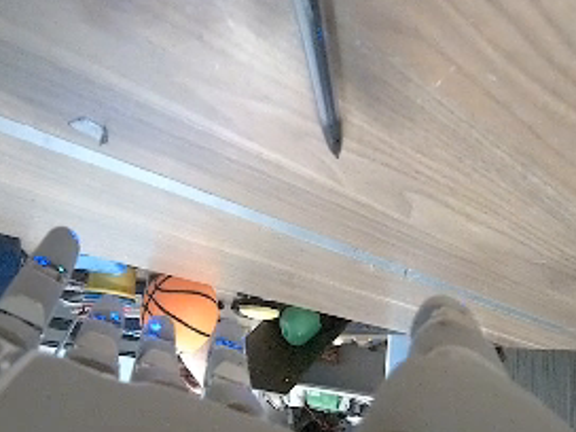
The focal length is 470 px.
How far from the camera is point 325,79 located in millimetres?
161

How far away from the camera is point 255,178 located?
25.0 cm

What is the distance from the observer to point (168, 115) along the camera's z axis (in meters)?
0.198

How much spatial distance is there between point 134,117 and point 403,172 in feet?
0.405

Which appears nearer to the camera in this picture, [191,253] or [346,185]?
[346,185]

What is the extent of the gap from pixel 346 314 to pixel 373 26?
1.933 ft

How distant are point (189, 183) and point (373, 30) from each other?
0.150 metres

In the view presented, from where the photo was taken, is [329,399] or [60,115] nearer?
[60,115]

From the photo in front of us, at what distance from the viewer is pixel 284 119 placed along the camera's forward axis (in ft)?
0.629

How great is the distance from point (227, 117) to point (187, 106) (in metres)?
0.016

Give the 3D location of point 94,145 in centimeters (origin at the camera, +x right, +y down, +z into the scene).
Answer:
(-9.6, -3.2, 23.2)

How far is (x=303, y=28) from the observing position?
0.462ft

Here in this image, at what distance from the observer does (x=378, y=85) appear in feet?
0.542

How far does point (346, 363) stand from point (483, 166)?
2.167m

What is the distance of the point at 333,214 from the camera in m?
0.290

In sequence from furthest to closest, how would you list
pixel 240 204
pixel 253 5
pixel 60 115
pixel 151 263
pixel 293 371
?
pixel 293 371
pixel 151 263
pixel 240 204
pixel 60 115
pixel 253 5

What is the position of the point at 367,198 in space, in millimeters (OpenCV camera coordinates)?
(42, -8, 259)

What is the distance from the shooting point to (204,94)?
0.180 m

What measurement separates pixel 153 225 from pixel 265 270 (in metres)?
0.144

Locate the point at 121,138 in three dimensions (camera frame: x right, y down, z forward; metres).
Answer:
(-0.079, -0.033, 0.223)

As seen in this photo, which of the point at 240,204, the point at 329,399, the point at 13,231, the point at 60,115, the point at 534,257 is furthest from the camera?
the point at 329,399

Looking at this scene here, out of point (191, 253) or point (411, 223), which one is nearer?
point (411, 223)

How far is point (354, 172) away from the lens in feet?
0.755
